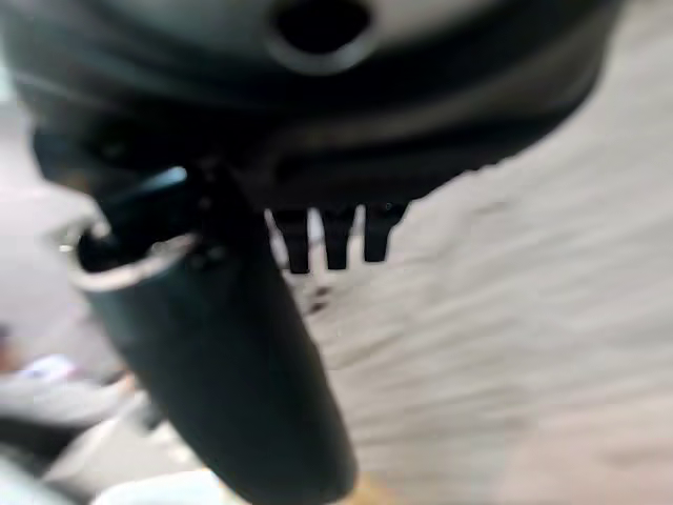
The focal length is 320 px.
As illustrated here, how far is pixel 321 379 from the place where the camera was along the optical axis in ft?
0.238

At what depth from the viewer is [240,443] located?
0.067m

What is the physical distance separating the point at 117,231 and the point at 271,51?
3.4 centimetres

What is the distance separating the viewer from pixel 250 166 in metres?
0.051

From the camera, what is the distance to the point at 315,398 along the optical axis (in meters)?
0.071

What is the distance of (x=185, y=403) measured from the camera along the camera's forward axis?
5.9 centimetres

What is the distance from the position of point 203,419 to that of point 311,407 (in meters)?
0.022

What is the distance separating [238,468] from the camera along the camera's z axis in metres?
0.071

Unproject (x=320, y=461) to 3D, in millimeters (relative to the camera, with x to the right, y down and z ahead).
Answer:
(-4, 47, 76)

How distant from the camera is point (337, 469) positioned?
0.263 ft

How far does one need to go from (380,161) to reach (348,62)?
0.016 m

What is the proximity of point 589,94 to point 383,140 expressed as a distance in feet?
0.170

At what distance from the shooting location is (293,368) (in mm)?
64

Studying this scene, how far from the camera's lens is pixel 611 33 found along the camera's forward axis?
0.204ft

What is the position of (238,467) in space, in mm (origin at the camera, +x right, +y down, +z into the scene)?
(-22, 45, 71)

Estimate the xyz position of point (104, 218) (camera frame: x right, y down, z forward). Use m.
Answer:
(-0.034, -0.007, 0.047)

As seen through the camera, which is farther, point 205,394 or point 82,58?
point 205,394

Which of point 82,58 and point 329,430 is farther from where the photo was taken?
point 329,430

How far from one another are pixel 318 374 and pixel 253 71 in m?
0.058

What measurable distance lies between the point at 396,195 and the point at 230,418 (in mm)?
55
